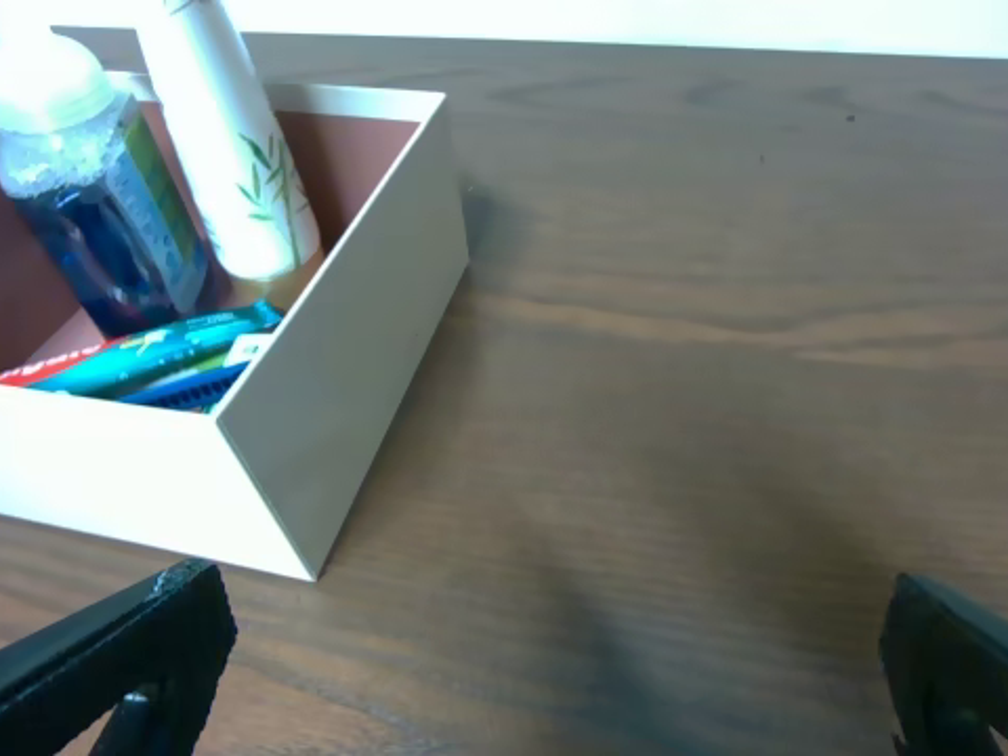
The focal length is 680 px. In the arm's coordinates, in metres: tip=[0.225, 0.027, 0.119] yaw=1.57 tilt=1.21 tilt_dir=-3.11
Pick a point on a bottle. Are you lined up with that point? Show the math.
Bottle: pixel (78, 166)
Where the gripper would land, going straight down: below the image
Gap right in the image ≈ -0.180 m
Gap up in the image ≈ 0.191 m
Image right, in the arm's axes = (cos(yaw), sin(yaw)) = (cos(1.57), sin(1.57)) = (0.001, 1.000)
Image up, in the arm's axes = (-sin(yaw), cos(yaw)) = (-1.000, 0.001)
Move = gap right · image right + gap up · image up = -0.180 · (0.001, 1.000) + 0.191 · (-1.000, 0.001) = (-0.191, -0.180) m
Goal = tip + move = (0.225, 0.027) + (-0.191, -0.180) = (0.034, -0.153) m
Length of the move = √((-0.191)² + (-0.180)²) = 0.262 m
Lined up (within 0.02 m)? 0.262 ≥ 0.02, so no
